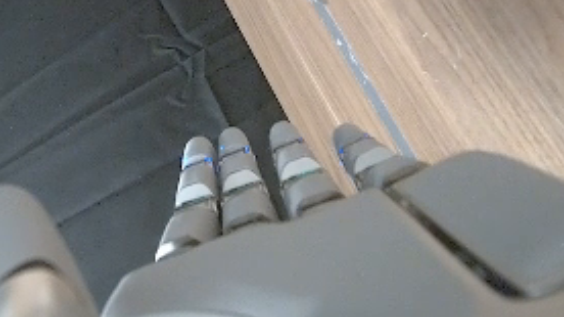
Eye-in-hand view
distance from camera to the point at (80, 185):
0.568 metres
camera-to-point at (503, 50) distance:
0.216 metres
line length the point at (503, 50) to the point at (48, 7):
0.598 metres
